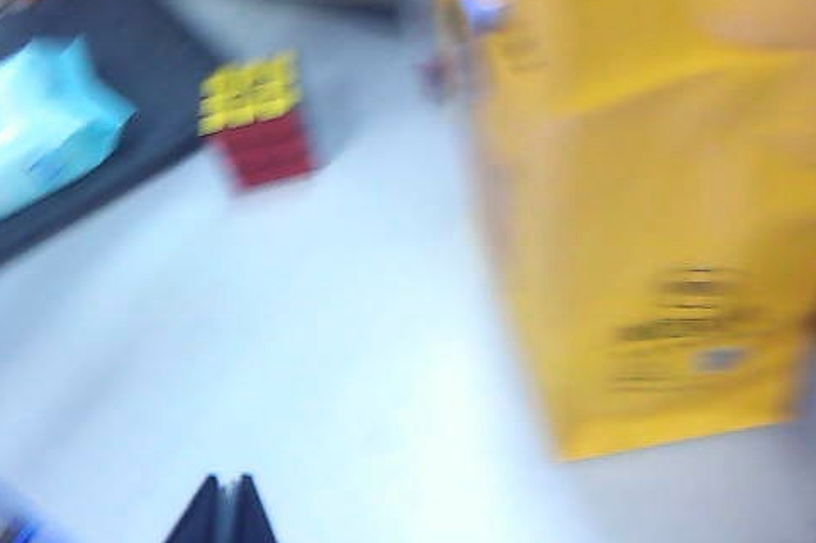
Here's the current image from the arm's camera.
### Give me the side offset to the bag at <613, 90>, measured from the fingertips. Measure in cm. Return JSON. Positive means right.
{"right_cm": 8.5}

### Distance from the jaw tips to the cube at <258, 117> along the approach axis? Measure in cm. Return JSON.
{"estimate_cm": 35.6}

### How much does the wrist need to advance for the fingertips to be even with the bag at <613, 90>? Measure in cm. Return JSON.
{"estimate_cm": 11.7}

